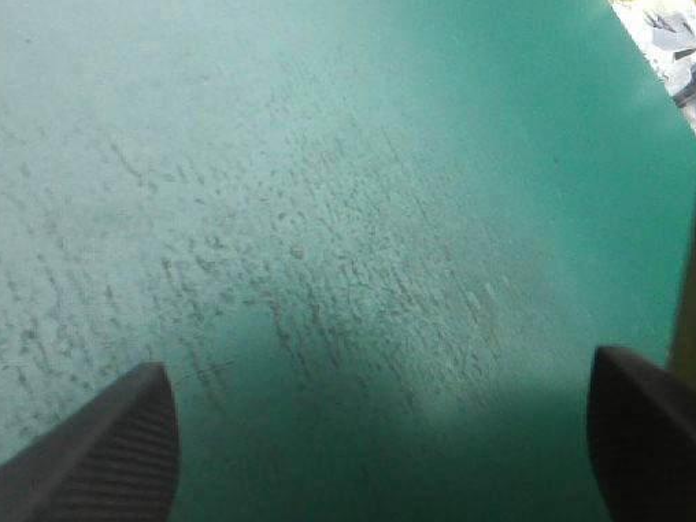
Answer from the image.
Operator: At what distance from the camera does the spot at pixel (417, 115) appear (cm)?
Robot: 53.5
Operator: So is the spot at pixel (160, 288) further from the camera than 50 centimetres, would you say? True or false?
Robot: false
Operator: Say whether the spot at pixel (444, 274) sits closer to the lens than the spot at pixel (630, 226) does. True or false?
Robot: true
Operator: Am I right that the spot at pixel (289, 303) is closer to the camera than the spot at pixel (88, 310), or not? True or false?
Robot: false
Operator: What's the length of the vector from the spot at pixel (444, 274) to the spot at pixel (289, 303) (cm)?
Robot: 13.0
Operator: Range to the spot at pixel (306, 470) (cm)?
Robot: 36.1
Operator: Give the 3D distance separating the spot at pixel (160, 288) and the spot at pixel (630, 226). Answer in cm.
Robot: 46.7
